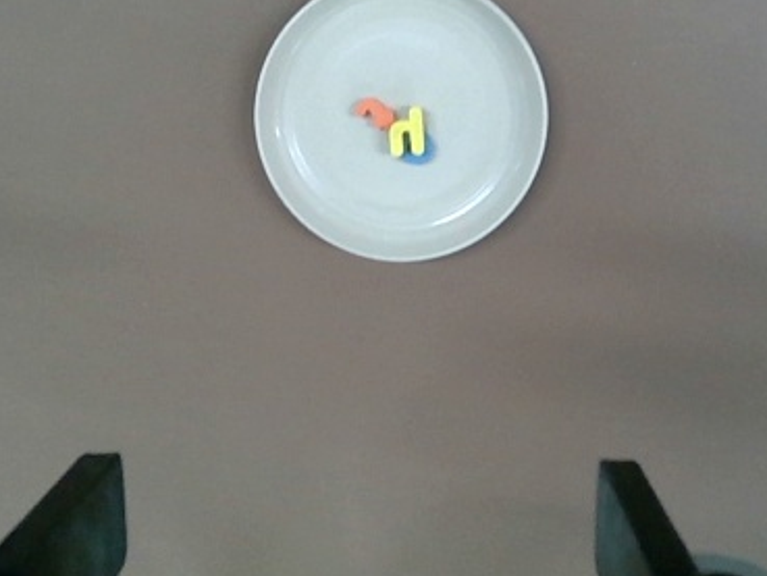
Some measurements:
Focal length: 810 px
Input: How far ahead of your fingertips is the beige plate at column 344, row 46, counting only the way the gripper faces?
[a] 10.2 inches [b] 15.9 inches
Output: b
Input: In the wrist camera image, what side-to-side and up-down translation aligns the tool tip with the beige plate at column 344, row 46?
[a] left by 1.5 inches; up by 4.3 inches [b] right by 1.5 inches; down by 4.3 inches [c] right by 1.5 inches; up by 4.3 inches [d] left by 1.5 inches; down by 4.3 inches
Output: a
